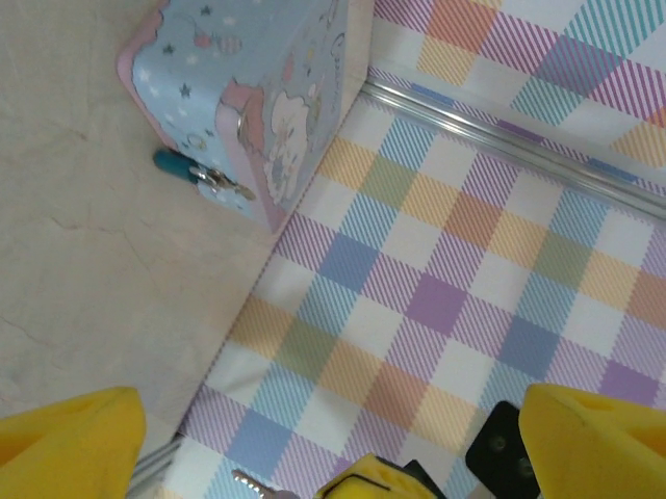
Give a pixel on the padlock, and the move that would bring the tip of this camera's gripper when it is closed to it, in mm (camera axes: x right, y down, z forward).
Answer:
[175,162], offset (-102, -94, 178)

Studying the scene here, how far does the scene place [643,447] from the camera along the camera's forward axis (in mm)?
62

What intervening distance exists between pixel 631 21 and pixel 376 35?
36.4cm

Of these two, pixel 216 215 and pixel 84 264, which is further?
pixel 216 215

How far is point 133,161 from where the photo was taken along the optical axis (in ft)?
0.834

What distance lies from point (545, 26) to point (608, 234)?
0.423 m

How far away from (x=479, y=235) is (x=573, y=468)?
0.741 metres

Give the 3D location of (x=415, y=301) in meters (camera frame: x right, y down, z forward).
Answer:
(0.162, 0.093, 0.747)

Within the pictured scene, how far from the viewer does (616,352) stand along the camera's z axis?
28.25 inches

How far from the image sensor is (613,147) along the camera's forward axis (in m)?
0.689

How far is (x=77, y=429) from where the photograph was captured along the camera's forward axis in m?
0.070

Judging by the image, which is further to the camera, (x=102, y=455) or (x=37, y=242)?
(x=37, y=242)

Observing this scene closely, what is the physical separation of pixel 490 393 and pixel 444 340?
0.118m

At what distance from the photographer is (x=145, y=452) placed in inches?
20.93

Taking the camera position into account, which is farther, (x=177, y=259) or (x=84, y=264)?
(x=177, y=259)

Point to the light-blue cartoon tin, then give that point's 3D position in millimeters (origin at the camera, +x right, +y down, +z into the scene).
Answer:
(251,84), at (-37, -80, 196)

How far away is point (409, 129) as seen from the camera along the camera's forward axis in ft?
2.687

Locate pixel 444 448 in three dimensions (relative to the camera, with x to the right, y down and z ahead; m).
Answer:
(0.201, 0.338, 0.692)

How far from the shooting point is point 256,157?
0.769ft

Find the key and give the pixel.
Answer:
(251, 479)
